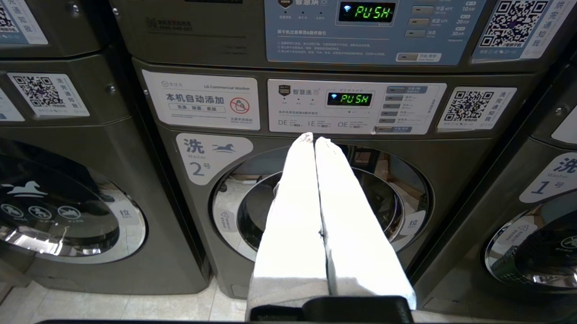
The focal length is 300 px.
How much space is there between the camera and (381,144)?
1.832ft

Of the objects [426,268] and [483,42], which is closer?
[483,42]

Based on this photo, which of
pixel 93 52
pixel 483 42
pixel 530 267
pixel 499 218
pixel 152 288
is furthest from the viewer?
pixel 152 288

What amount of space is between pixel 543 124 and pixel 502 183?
0.509 ft

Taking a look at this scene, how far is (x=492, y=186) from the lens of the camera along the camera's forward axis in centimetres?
66.4

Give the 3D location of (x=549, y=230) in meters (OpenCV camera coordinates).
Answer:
(0.612, 0.161, 0.709)

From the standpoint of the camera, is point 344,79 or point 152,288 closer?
point 344,79

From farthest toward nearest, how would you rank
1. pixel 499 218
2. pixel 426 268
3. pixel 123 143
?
pixel 426 268 → pixel 499 218 → pixel 123 143

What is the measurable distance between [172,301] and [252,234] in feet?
1.951

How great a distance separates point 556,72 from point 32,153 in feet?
3.221

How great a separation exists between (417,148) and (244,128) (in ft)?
1.054

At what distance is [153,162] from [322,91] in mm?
426

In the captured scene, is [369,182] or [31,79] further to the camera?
[369,182]

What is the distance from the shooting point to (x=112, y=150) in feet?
2.018

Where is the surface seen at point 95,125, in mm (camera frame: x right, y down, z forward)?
(-361, -69, 566)

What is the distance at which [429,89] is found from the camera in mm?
475

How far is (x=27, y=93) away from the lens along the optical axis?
1.684ft

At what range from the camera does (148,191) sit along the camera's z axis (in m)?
0.724

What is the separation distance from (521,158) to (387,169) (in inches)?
10.05

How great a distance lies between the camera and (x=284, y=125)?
1.734 ft

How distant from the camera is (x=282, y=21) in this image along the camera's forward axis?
1.317 ft

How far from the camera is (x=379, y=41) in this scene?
41.7 cm

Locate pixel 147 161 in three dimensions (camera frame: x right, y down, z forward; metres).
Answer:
(-0.312, -0.001, 0.670)
